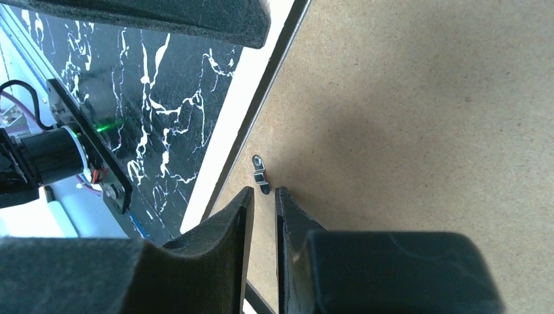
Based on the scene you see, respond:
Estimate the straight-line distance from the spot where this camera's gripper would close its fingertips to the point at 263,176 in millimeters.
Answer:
11

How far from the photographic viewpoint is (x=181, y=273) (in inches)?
1.79

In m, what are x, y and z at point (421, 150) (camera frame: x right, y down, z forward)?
(0.052, -0.004, 0.101)

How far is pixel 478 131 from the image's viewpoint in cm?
8.8

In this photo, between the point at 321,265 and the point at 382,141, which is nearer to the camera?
the point at 321,265

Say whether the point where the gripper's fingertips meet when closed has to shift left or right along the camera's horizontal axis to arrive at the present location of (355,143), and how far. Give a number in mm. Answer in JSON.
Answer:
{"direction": "right", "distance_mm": 40}

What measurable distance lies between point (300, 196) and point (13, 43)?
0.54m

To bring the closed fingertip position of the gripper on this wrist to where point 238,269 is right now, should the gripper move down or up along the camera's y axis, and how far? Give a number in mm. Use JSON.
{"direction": "down", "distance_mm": 17}

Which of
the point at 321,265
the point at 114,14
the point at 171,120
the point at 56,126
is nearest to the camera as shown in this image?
the point at 321,265

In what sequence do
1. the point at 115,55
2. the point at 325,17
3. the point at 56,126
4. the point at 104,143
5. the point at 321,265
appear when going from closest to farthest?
the point at 321,265 → the point at 325,17 → the point at 115,55 → the point at 104,143 → the point at 56,126

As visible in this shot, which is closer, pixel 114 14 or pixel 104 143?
pixel 114 14

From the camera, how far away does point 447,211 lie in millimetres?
103

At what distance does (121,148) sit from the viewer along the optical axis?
0.996 feet

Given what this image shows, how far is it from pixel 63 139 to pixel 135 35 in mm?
205

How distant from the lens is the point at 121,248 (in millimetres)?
32

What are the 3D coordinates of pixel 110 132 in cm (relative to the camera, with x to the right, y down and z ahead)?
(-18.4, -3.0, 30.9)

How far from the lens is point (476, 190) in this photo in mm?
94

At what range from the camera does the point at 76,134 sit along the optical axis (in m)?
0.34

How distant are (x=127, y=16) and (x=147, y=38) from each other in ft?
0.43

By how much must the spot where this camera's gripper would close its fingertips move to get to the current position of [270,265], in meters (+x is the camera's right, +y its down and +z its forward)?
(0.003, 0.053, 0.040)

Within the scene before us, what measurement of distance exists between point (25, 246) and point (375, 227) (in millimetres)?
119

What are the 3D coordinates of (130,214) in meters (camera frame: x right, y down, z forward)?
(-0.188, 0.070, 0.360)

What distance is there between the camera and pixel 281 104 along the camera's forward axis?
0.13m

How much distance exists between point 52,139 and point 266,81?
326mm

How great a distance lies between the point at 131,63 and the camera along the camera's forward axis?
229 millimetres

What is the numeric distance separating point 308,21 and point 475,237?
10.1 cm
